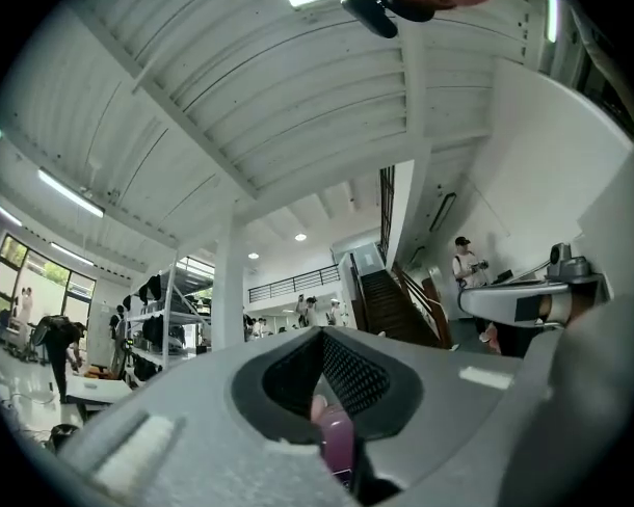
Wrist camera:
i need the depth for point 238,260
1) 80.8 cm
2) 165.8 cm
2
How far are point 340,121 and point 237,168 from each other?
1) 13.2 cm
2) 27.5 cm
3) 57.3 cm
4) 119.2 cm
4
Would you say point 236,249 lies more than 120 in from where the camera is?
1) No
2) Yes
1
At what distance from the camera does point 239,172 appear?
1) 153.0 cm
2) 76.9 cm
1
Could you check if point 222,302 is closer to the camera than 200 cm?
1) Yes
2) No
1
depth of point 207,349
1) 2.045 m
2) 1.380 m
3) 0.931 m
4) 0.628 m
2
